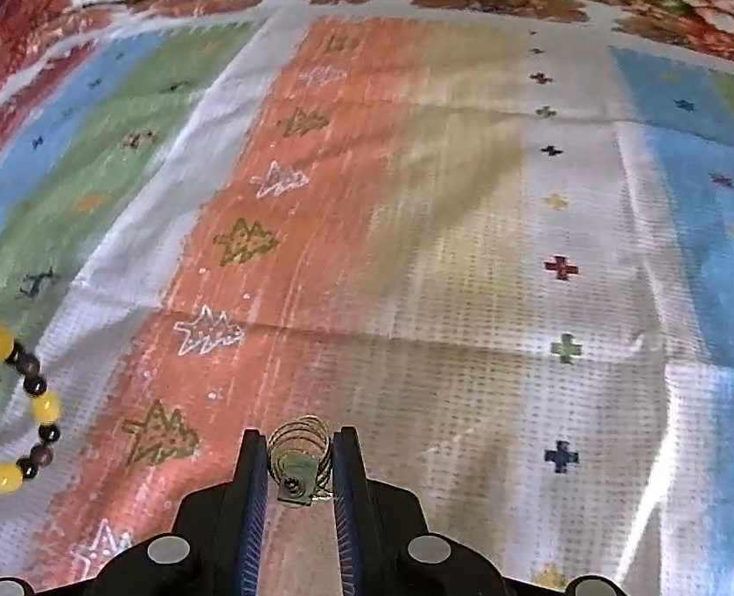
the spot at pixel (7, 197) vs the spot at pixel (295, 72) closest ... The spot at pixel (7, 197)
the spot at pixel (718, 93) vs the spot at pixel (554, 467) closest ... The spot at pixel (554, 467)
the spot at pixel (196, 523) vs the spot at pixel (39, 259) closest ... The spot at pixel (196, 523)
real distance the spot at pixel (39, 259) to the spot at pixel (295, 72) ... 11 in
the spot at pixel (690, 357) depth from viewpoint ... 10 in
